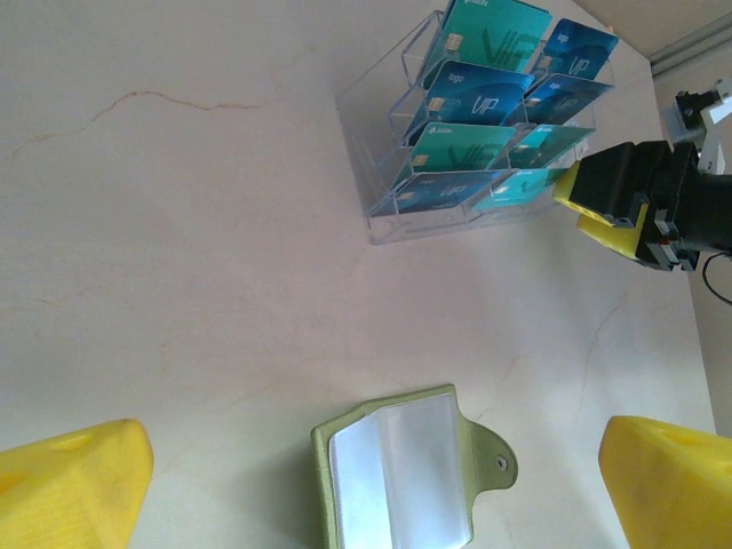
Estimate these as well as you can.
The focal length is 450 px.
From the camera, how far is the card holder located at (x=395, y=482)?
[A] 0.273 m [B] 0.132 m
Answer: [A] 0.273 m
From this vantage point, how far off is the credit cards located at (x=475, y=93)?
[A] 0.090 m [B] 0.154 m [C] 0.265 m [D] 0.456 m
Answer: [C] 0.265 m
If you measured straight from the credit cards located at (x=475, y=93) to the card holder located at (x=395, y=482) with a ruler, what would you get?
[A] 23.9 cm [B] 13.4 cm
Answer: [A] 23.9 cm
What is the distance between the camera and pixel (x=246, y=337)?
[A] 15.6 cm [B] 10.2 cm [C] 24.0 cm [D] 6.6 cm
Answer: [C] 24.0 cm
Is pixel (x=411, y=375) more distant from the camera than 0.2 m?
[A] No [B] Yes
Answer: [B] Yes
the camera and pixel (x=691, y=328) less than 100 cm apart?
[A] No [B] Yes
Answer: [B] Yes
